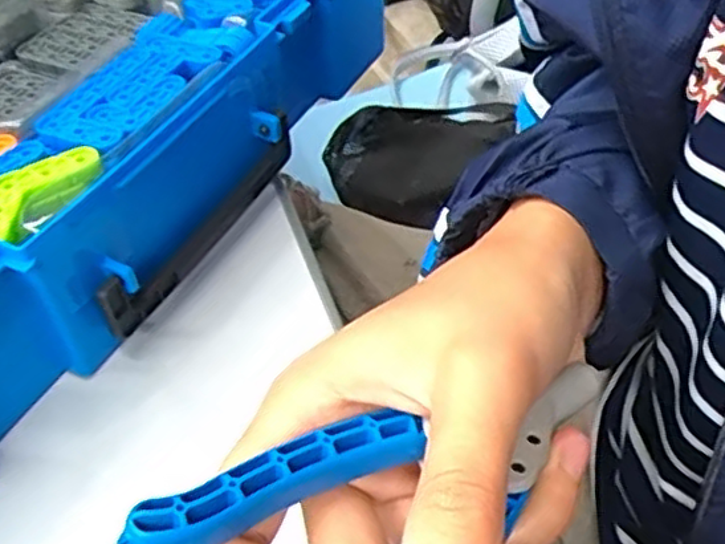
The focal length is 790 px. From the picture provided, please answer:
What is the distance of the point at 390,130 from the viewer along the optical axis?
70.7 centimetres

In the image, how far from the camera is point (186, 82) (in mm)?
307

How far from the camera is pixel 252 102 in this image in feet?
1.075

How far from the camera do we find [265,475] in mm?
183

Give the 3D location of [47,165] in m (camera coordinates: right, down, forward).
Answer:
(-0.110, -0.037, 0.273)

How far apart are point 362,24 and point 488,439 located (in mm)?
279

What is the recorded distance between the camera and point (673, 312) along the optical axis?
279mm

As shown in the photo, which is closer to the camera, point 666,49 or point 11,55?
point 666,49

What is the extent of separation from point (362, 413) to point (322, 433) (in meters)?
0.013

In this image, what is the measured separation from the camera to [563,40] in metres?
0.368

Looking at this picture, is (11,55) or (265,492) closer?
(265,492)

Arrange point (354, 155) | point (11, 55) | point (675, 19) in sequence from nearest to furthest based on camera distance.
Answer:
1. point (675, 19)
2. point (11, 55)
3. point (354, 155)

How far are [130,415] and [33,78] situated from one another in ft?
0.512

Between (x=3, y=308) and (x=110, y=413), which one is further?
(x=110, y=413)

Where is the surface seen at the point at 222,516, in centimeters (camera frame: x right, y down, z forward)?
(-3.1, 5.4, 17.6)

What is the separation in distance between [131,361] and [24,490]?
0.188 feet

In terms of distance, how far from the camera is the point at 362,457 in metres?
0.196

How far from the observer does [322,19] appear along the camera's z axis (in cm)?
36.6

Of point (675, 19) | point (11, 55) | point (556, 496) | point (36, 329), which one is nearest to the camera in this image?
point (556, 496)

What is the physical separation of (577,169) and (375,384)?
11.7 cm

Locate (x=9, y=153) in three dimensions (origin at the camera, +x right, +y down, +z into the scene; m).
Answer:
(-0.125, -0.042, 0.279)

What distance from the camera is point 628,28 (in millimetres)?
234

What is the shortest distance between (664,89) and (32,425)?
9.38 inches
